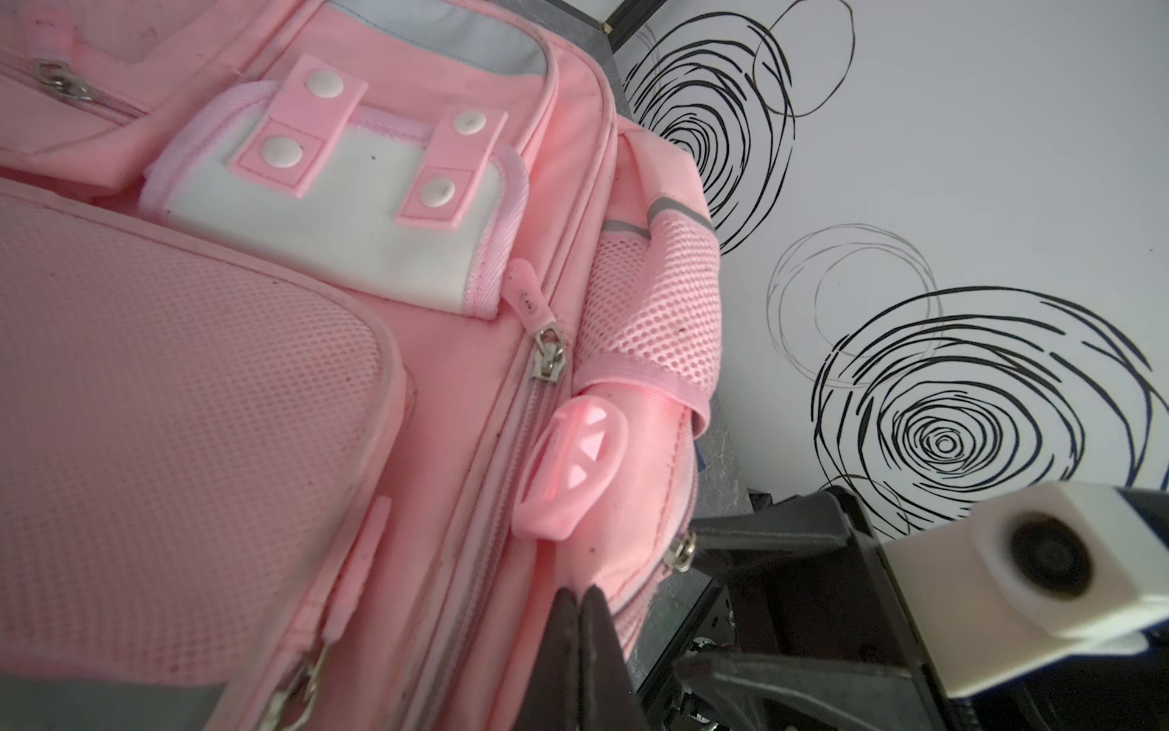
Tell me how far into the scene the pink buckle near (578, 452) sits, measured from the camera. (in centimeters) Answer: about 10 cm
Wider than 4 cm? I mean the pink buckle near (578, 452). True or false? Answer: false
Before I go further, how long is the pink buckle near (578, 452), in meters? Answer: about 0.04 m
